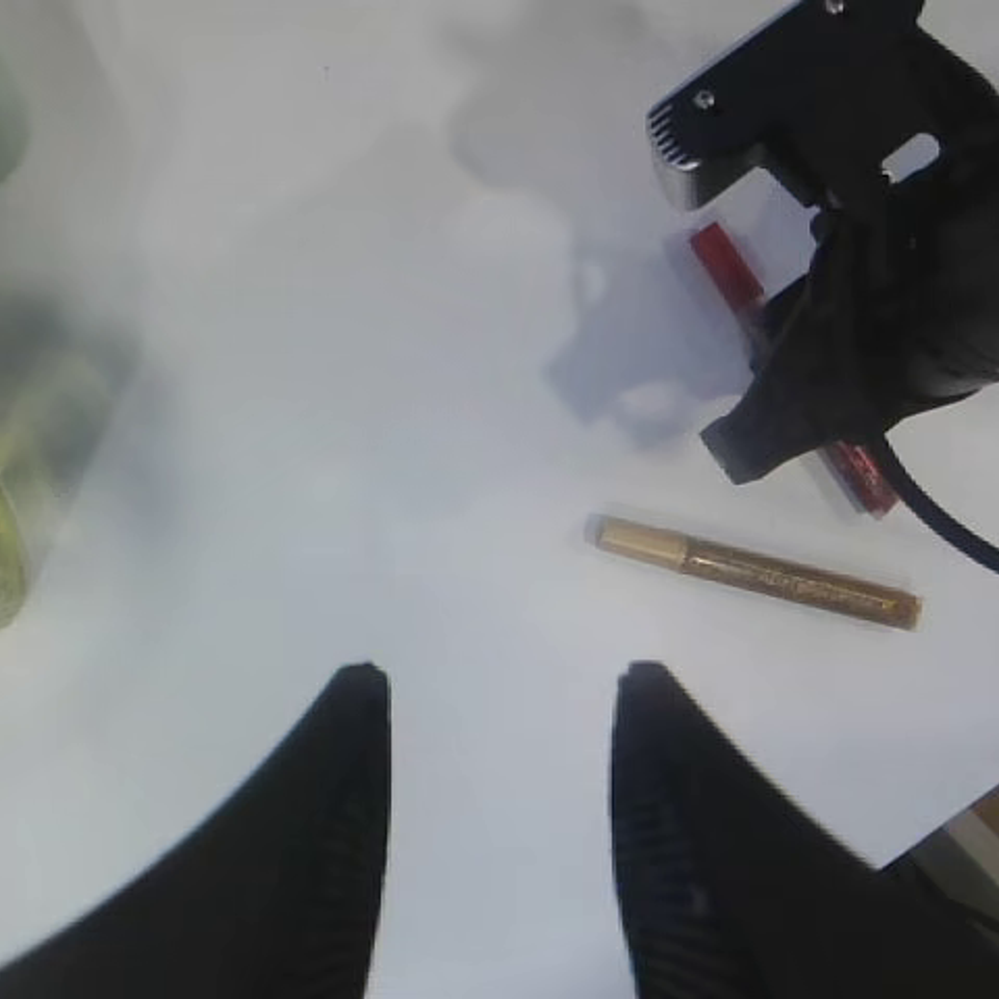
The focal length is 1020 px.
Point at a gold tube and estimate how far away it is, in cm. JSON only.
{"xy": [800, 583], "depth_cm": 38.7}
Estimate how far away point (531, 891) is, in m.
0.38
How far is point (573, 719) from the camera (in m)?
0.39
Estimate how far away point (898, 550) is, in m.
0.40
